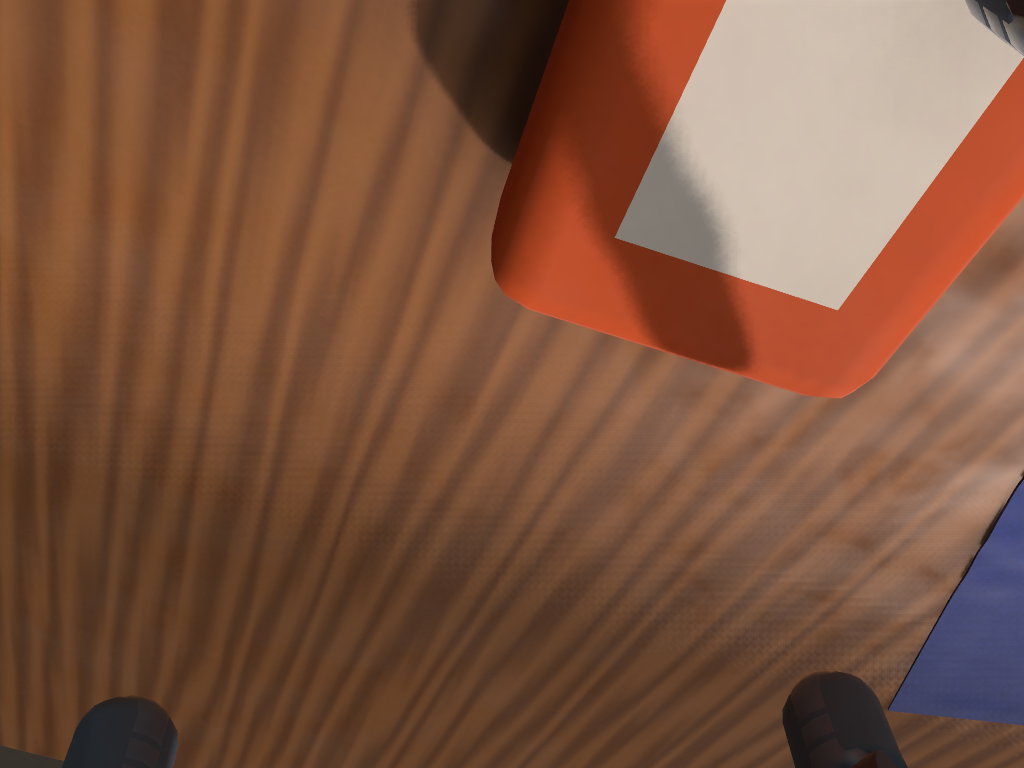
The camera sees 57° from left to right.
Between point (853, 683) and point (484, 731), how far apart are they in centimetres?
31.4

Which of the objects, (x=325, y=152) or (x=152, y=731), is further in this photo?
(x=325, y=152)

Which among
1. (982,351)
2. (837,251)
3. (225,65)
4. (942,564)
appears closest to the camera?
(837,251)

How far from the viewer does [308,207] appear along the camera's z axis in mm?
270

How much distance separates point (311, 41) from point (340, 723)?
1.238 ft

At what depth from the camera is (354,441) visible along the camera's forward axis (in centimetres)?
33.9

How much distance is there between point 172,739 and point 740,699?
0.970 feet

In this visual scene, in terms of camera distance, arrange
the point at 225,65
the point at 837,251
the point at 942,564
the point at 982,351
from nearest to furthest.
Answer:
the point at 837,251
the point at 225,65
the point at 982,351
the point at 942,564

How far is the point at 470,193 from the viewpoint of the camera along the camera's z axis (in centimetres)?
26.0

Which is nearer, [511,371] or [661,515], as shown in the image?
[511,371]

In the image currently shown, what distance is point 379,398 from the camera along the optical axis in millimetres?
322

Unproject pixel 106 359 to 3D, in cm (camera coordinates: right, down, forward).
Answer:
(-13.9, -0.8, 32.5)

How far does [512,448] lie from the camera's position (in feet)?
1.087

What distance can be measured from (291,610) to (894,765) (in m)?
0.295

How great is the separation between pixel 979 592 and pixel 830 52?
257 mm

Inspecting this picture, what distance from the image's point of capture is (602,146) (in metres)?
0.188

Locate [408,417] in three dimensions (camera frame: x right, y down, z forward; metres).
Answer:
(-0.036, 0.012, 0.327)

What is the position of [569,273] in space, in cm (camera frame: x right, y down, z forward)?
(1.3, -2.4, 21.1)

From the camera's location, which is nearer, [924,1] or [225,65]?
[924,1]

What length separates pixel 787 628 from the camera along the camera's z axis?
1.273 ft

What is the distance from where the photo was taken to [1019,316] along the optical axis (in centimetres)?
26.6

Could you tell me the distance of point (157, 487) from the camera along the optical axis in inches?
14.71
